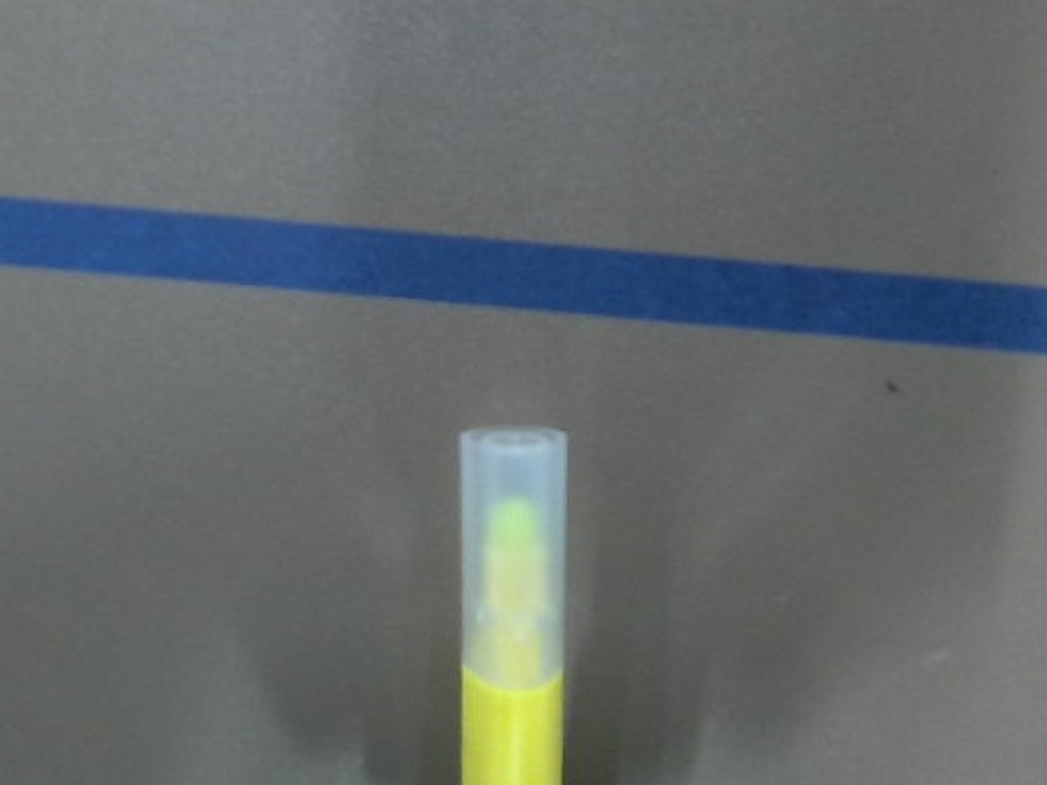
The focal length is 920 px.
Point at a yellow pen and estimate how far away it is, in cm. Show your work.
Position in the image: (512, 465)
Edges: (462, 643), (562, 643)
Apparent size = 562 - 462 = 100 px
Physical size ~ 1.5 cm
Depth = focal length * physical size / apparent size = 920 * 1.5 / 100 = 13.8 cm
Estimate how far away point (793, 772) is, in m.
0.152
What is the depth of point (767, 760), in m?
0.152
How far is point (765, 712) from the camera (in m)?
0.151
